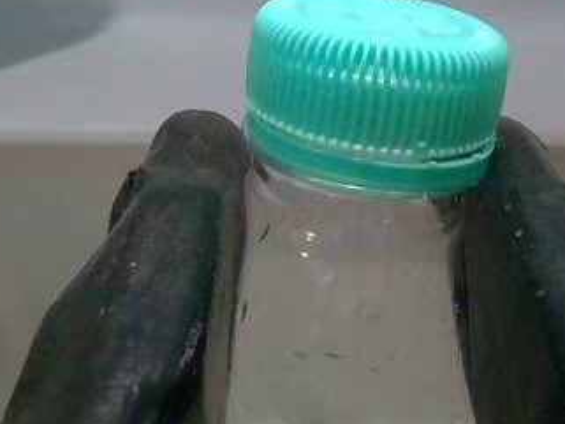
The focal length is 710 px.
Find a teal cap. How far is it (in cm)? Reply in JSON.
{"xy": [377, 87], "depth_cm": 7.2}
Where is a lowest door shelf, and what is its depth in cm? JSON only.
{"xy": [143, 94], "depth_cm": 25.3}
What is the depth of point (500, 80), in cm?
8.0
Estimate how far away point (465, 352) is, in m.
0.089
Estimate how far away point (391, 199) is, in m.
0.078
